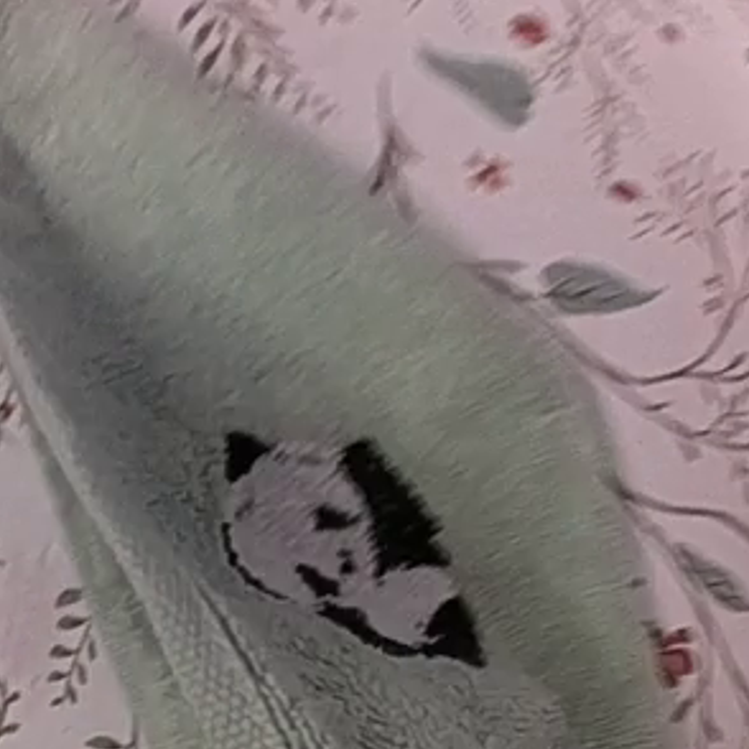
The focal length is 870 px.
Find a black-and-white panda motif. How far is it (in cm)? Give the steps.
Location: (324, 531)
Edge pixels: (225, 540), (444, 554)
Apparent size = sqrt((444 - 225)^2 + (554 - 540)^2) = 219 px
True size: about 4.6 cm
Distance from the camera = focal length * true size / apparent size = 870 * 4.6 / 219 = 18.3 cm
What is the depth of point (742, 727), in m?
0.198
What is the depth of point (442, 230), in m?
0.198
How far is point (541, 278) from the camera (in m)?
0.201
